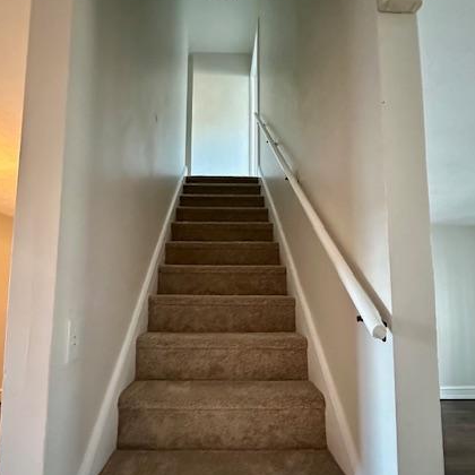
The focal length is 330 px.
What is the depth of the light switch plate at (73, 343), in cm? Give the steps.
Opposite edges: (73, 319), (71, 361)
Physical span ≈ 12.4 cm
Span in the image = sqrt((73 - 71)^2 + (361 - 319)^2) = 42 px
Depth = focal length * physical span / span in the image = 330 * 12.4 / 42 = 97.4 cm
